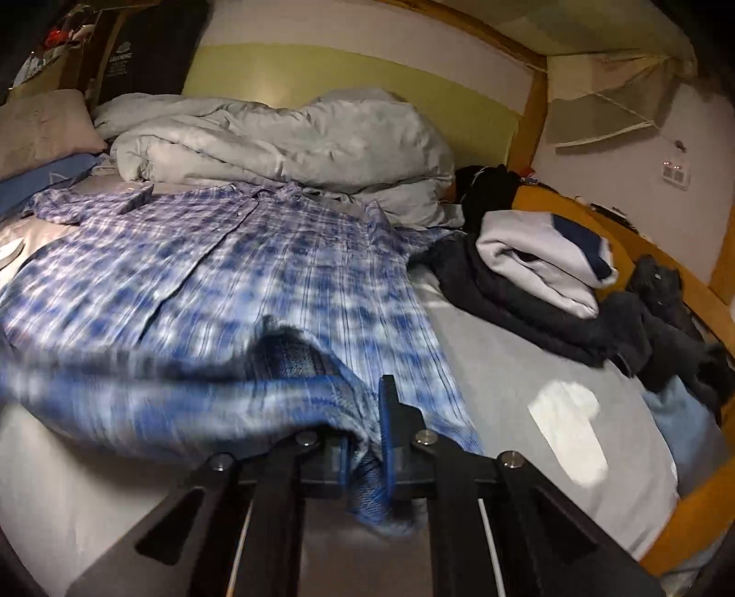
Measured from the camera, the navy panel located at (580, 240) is 0.299 m away.
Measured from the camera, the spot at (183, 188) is 0.557 m away.
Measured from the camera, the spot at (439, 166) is 0.709 m away.
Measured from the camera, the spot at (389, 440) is 0.080 m away.
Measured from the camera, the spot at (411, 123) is 0.651 m away.
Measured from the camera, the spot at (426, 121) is 0.653 m away.
